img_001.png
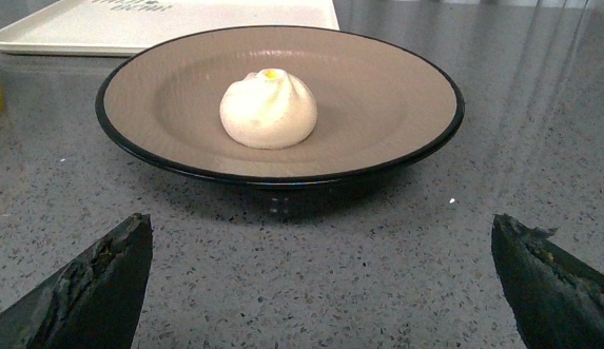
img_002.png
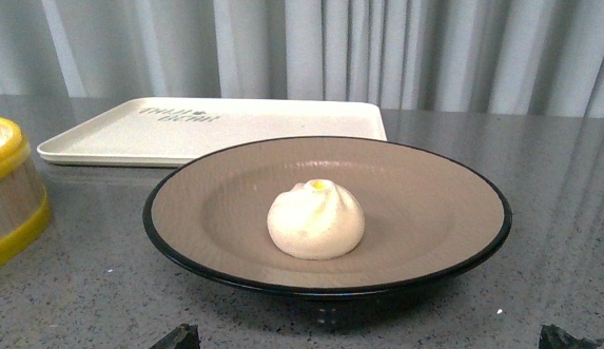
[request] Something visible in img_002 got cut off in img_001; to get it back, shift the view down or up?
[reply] Up
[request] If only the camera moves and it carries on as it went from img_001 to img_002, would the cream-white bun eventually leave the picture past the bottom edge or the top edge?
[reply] The bottom edge
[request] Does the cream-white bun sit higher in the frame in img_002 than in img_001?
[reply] No
